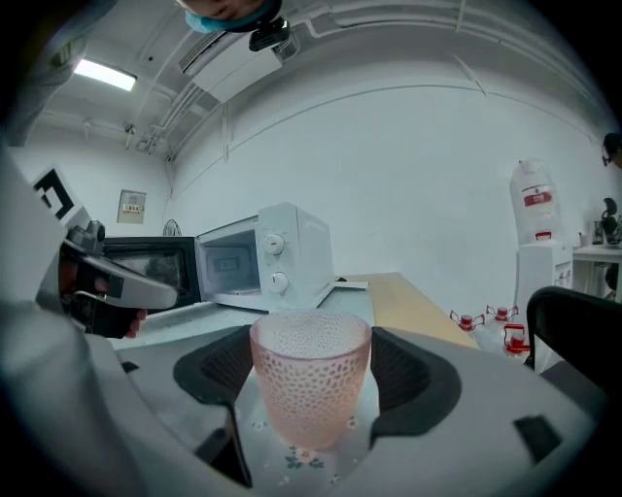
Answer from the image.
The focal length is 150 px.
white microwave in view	Yep
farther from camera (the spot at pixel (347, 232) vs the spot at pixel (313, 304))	The spot at pixel (347, 232)
